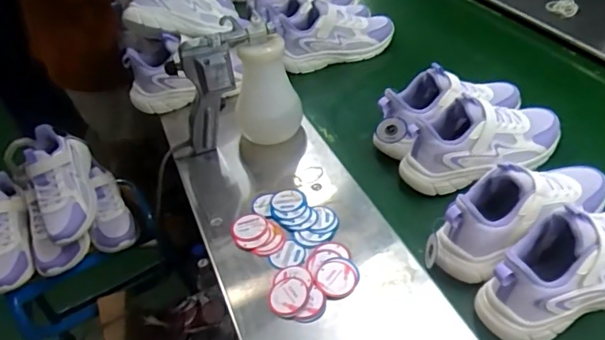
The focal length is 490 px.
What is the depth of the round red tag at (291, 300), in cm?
58.5
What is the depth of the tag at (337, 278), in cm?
59.9
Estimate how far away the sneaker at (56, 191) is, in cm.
92.0
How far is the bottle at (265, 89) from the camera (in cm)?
78.5
